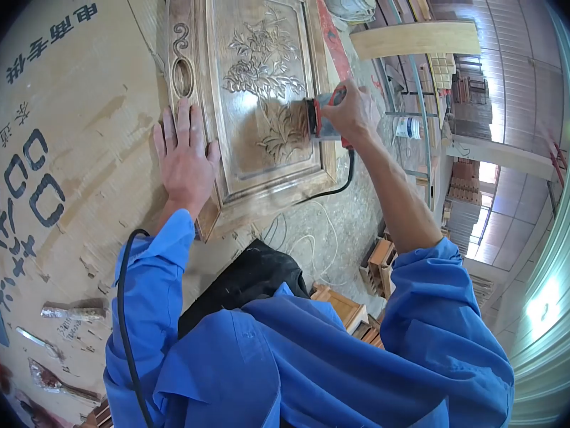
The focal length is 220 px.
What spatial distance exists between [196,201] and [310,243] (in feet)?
5.074

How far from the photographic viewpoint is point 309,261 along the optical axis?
1891 millimetres

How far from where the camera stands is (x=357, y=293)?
2.896 metres

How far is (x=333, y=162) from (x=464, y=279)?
0.450 meters

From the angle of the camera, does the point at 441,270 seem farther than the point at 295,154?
No

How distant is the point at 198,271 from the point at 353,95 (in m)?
0.436

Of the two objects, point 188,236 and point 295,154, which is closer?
point 188,236

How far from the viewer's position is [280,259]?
57.9cm

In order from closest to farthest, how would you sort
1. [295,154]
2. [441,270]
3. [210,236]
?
1. [441,270]
2. [210,236]
3. [295,154]

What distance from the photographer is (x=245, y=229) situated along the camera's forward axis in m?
0.457

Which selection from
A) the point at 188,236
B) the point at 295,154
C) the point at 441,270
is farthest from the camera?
the point at 295,154

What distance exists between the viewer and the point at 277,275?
536mm

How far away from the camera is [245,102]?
14.45 inches

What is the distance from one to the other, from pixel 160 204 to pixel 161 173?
2.14 inches

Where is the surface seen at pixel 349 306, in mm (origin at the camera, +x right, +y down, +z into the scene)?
(531, 763, 1629)

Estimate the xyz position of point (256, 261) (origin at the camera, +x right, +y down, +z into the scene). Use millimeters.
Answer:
(-76, 125, 564)

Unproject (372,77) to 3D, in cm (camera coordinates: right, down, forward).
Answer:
(99.0, -156.6, 199.6)

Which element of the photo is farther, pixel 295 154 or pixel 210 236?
pixel 295 154

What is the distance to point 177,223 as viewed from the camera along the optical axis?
10.40 inches

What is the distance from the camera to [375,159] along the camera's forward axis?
1.016ft

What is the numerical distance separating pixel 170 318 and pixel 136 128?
0.282 metres

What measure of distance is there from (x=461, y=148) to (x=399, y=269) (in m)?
8.881

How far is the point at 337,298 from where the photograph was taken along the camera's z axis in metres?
1.752
